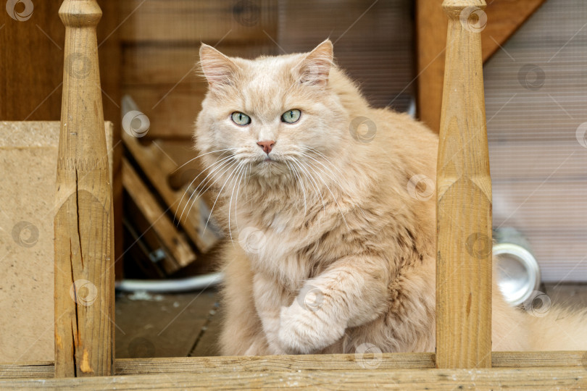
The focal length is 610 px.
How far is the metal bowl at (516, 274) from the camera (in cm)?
267.6
